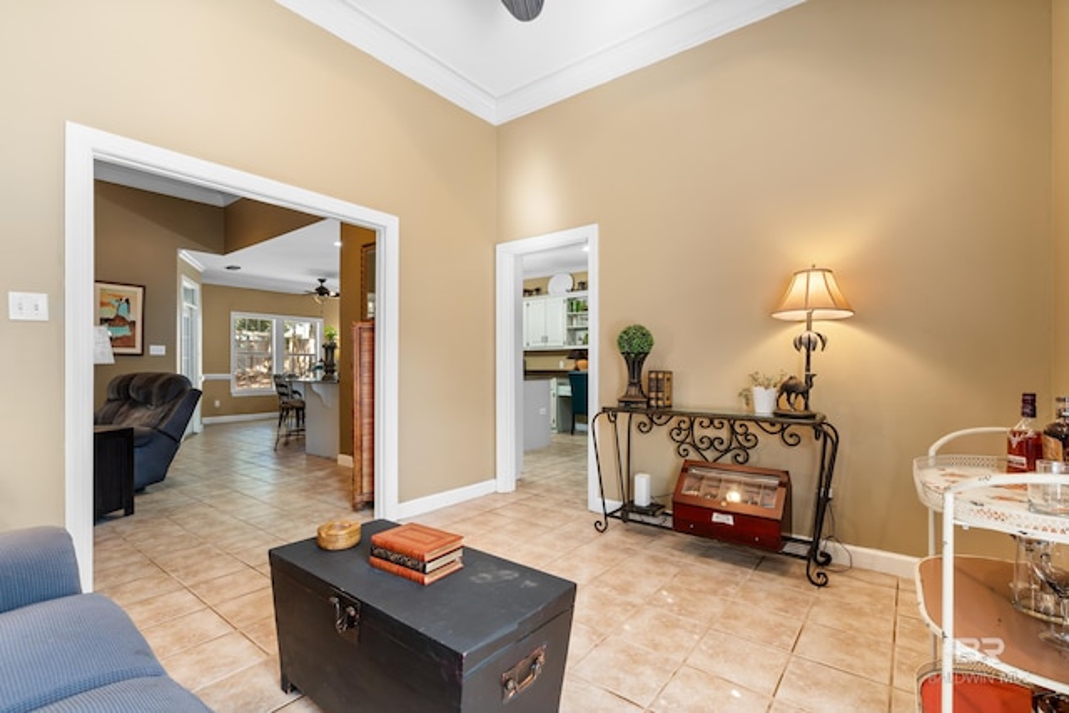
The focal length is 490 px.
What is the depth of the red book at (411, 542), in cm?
150.6
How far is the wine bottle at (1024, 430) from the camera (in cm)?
151.5
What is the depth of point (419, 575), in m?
1.458
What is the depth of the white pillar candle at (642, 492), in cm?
318.8
